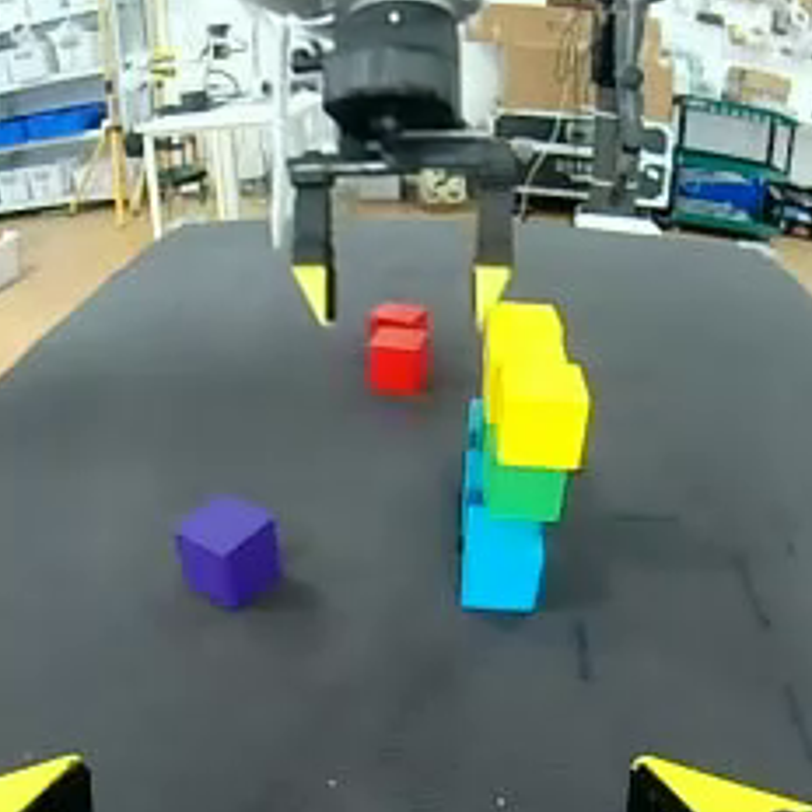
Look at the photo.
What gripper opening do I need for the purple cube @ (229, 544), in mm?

Around 43 millimetres.

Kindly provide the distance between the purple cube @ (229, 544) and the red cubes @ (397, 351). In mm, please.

Around 195 millimetres.

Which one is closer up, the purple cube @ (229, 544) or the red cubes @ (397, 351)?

The purple cube.

